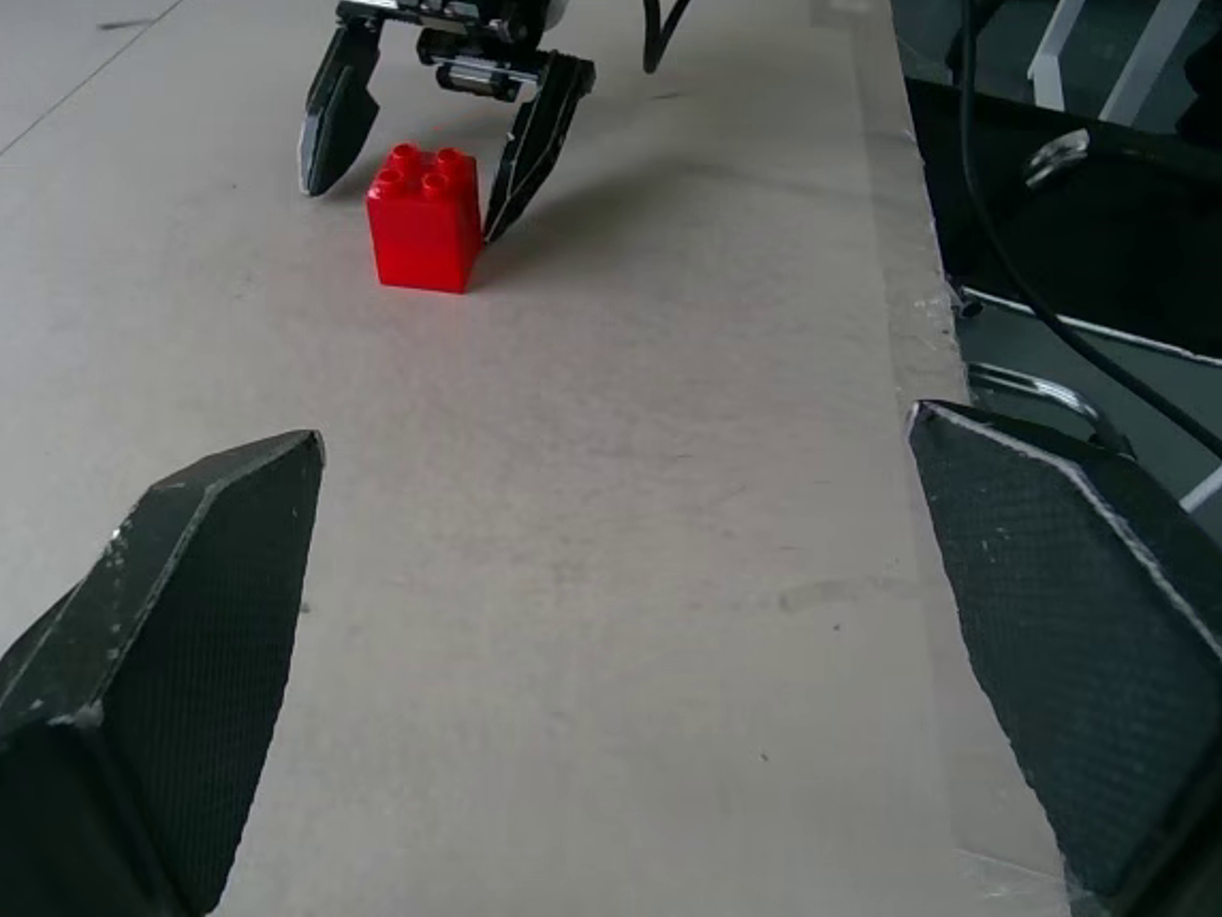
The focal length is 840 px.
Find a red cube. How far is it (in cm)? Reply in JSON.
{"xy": [421, 216], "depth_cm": 27.8}
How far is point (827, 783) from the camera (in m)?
0.181
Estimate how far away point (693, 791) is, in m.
0.181
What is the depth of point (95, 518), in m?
0.240
